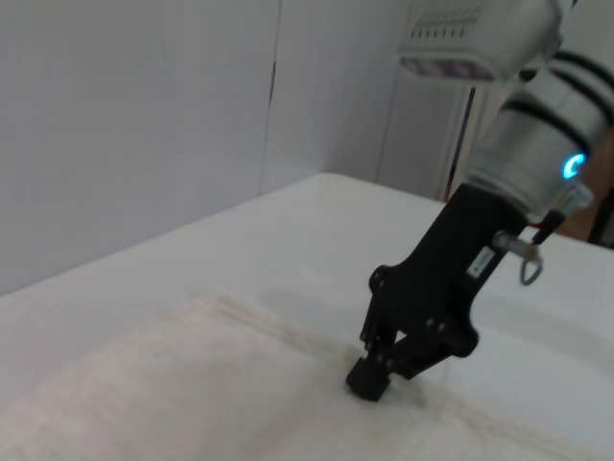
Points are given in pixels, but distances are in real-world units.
distance from the spot at pixel (590, 66) to the spot at pixel (495, 17): 84 millimeters
camera-to-spot at pixel (92, 368) distance: 359 millimeters
depth at the spot at pixel (155, 197): 542 millimeters
the spot at pixel (121, 343) depth (from camera): 384 millimeters
the spot at pixel (184, 421) camera range: 327 millimeters
